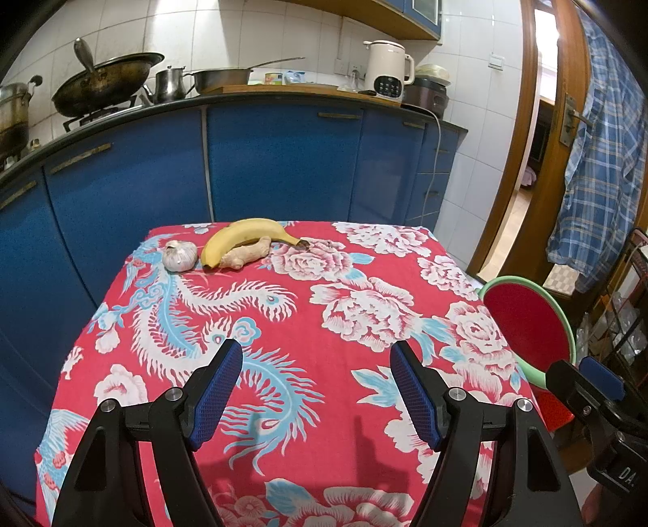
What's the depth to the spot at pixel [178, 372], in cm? ~20.5 centimetres
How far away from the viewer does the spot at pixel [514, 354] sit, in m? ~0.239 metres
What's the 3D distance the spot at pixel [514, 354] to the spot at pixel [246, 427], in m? ~0.320 metres
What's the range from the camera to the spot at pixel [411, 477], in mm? ~144 millimetres
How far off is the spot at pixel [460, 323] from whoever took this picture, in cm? ~28.1 centimetres
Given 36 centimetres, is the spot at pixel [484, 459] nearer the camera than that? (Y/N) Y
